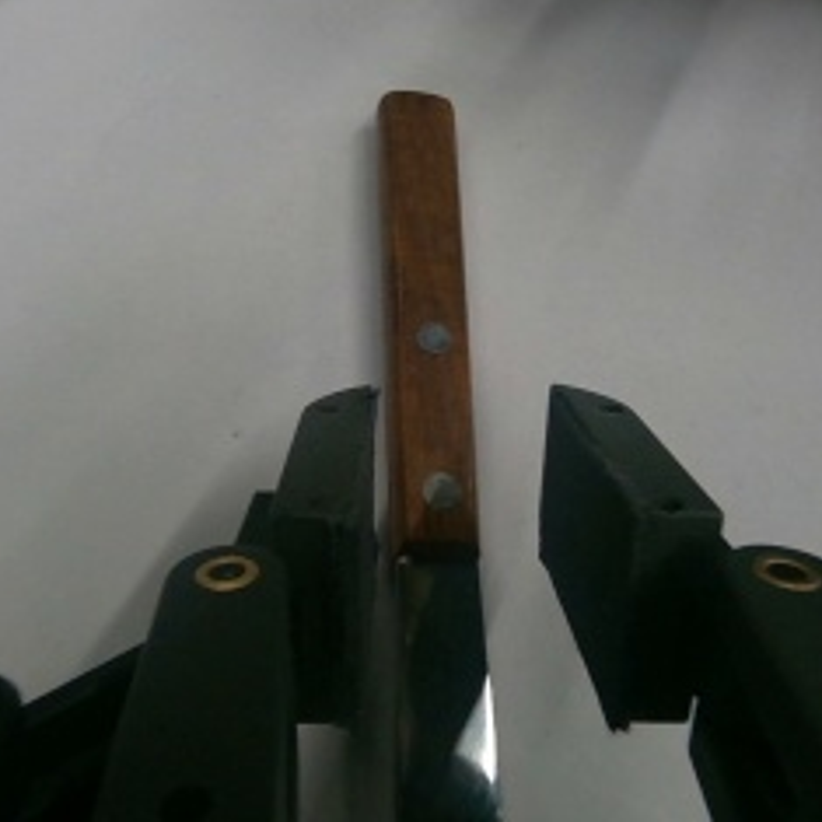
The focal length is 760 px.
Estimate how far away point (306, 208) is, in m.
0.15
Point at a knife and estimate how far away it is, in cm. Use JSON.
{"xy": [445, 715], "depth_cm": 8.5}
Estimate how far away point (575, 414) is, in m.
0.09
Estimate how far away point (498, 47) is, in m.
0.19
